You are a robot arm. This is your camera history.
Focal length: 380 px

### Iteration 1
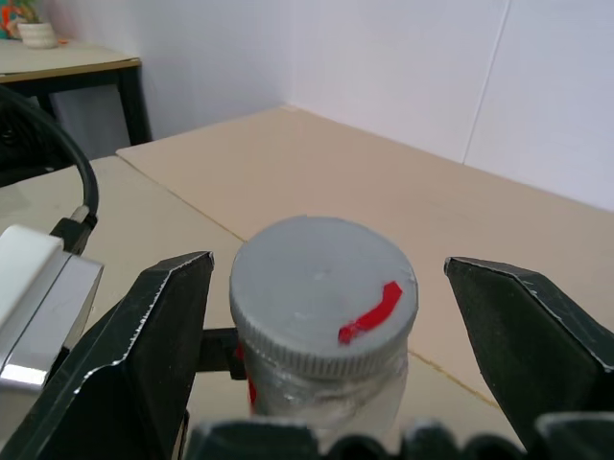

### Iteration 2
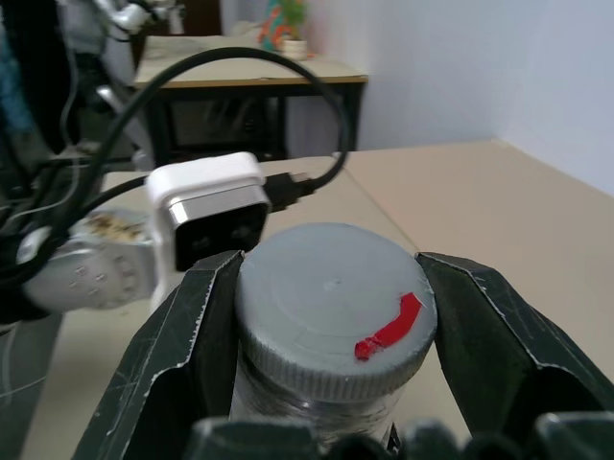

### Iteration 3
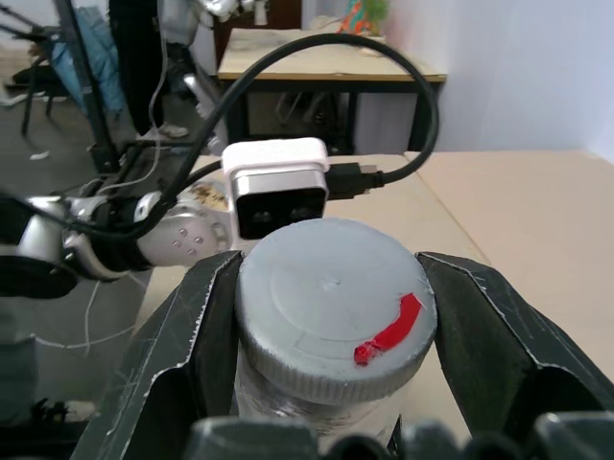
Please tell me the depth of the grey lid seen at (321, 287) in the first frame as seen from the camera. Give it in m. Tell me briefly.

That's 0.080 m.

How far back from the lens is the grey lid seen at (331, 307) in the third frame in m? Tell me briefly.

That's 0.082 m.

